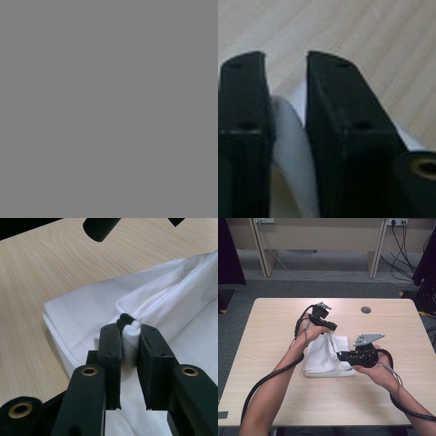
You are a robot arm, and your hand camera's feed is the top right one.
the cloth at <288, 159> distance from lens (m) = 0.094
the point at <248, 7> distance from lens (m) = 0.208
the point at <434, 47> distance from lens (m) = 0.229
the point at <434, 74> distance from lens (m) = 0.223
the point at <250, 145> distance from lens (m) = 0.078
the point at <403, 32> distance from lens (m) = 0.228
